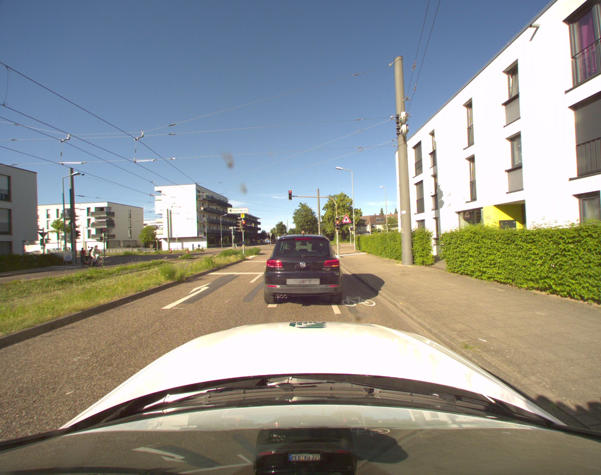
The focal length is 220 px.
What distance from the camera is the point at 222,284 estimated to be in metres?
7.68

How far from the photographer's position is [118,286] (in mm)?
7315

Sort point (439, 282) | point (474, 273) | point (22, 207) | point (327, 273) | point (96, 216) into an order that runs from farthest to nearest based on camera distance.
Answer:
1. point (96, 216)
2. point (22, 207)
3. point (474, 273)
4. point (439, 282)
5. point (327, 273)

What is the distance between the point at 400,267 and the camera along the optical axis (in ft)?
33.1

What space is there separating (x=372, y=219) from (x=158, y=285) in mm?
71816

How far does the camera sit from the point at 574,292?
4528mm

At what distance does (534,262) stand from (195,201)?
203 ft

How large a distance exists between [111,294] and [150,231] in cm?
6476

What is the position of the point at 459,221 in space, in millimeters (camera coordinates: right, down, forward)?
(8905, -858, 12945)

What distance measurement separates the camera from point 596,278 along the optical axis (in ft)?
13.4

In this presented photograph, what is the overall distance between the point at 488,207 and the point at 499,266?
5887 mm

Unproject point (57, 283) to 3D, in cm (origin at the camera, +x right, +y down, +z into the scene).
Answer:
(-970, 182, 882)

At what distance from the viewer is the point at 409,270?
902cm

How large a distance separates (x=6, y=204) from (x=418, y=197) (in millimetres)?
35194

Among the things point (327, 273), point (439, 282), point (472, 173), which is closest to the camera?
point (327, 273)

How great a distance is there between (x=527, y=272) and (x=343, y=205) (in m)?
44.7

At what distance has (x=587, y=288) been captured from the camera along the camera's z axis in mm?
4263

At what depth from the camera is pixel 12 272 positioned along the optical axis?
53.8 ft

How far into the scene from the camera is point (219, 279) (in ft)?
28.4

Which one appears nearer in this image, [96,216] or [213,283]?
[213,283]

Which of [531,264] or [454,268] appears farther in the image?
[454,268]

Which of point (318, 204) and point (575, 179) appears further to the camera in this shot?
point (318, 204)

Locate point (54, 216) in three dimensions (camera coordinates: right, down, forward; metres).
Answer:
(-66.43, -5.08, 59.71)
